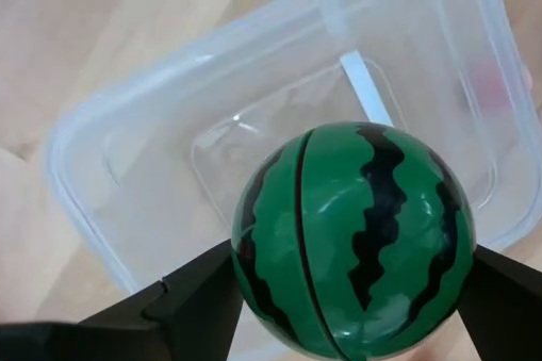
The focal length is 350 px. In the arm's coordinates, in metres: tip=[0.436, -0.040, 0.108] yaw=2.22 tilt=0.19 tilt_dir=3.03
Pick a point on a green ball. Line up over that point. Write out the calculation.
Green ball: at (352, 238)
Spot straight below the gripper: (351, 255)
Error right in the picture ≈ -0.007 m
Error up in the picture ≈ 0.018 m
Picture right, in the arm's axes = (cos(yaw), sin(yaw)) = (cos(2.22), sin(2.22)) = (-0.605, 0.797)
Picture up, in the arm's axes = (-sin(yaw), cos(yaw)) = (-0.797, -0.605)
Move = error right × picture right + error up × picture up = -0.007 × (-0.605, 0.797) + 0.018 × (-0.797, -0.605) = (-0.010, -0.016) m
New position = tip + move = (0.436, -0.040) + (-0.010, -0.016) = (0.426, -0.056) m
Distance to move = √((-0.010)² + (-0.016)²) = 0.019 m
Lined up before moving (within 0.02 m)? 0.019 < 0.02, so yes
